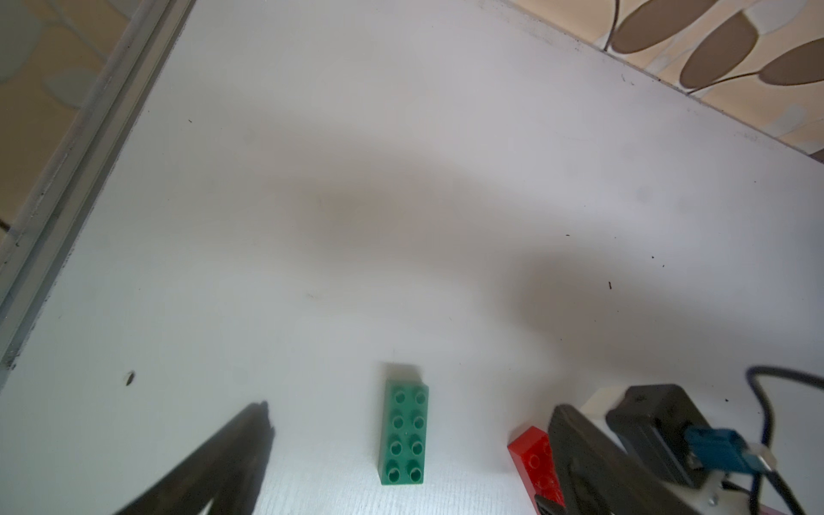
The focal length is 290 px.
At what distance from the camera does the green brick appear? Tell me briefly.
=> About 219 mm from the camera.
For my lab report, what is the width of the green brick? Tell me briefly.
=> Around 33 mm across.
